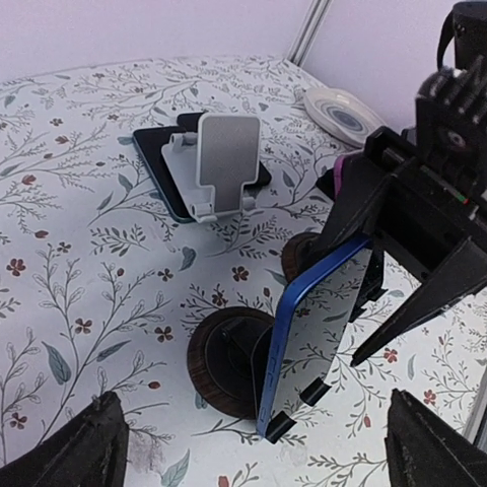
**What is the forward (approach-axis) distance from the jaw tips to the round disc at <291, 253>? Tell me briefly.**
244mm from the fingertips.

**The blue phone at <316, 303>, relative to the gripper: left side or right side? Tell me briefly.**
Pretty sure it's right.

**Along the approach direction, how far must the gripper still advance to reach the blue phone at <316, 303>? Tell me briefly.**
Close to 63mm.

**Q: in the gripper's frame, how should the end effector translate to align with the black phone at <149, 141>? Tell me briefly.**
Shift it 123mm left and 27mm up.

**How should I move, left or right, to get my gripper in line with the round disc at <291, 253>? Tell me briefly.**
It's right for the round disc at <291, 253>.

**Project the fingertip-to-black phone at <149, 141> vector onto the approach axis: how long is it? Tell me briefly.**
It's 324mm.

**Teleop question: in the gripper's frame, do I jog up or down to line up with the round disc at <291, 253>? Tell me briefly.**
Go down.

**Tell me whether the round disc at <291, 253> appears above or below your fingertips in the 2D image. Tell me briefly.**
In the 2D image, the round disc at <291, 253> is above the fingertips.

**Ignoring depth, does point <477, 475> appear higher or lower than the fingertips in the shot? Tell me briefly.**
In the shot, point <477, 475> appears lower than the fingertips.

